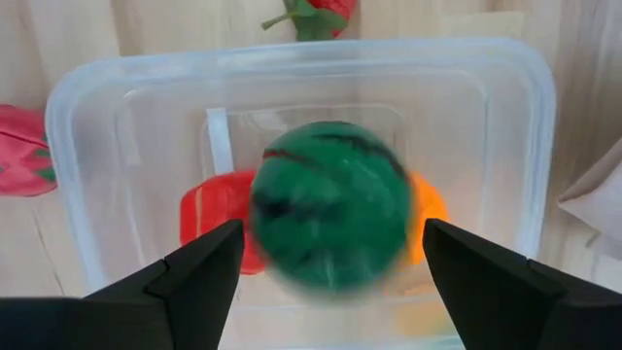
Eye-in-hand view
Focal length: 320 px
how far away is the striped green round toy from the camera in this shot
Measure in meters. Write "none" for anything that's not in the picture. 0.106m
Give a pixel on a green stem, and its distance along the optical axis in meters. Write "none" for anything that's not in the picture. x=282, y=17, 0.172m
